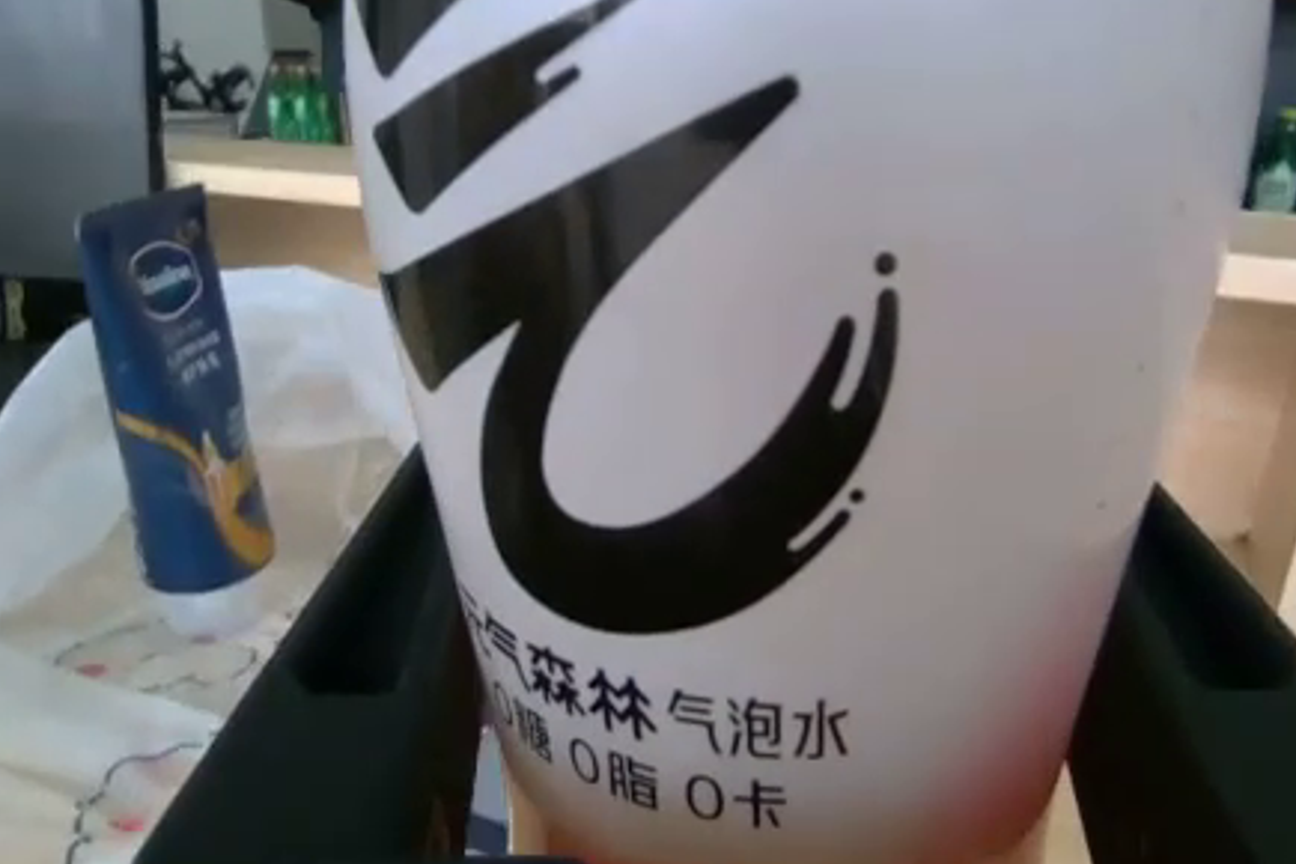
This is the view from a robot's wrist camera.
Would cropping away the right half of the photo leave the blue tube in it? yes
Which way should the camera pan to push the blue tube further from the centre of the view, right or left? right
